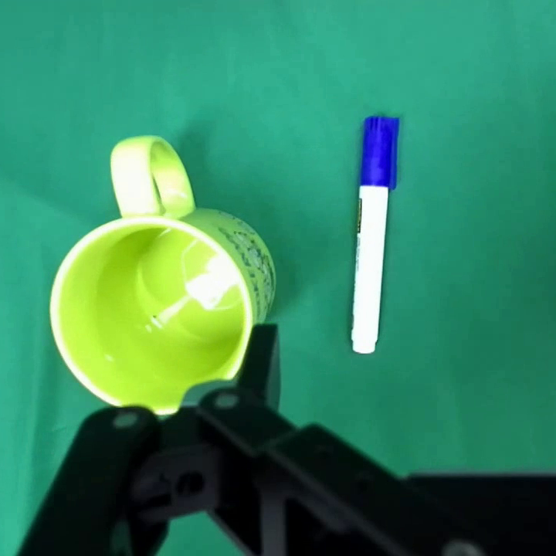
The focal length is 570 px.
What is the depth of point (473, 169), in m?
0.313
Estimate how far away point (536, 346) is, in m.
0.331
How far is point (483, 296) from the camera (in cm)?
32.7
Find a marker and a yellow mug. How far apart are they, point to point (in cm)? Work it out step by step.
Marker: pixel (378, 161), depth ≈ 30.0 cm
Yellow mug: pixel (162, 290), depth ≈ 32.4 cm
Gap across the image ≈ 14.0 cm
Depth gap = 32.4 − 30.0 = 2.4 cm
Distance = √(gap across the image² + depth gap²) = √(14.0² + 2.4²) = 14.2 cm
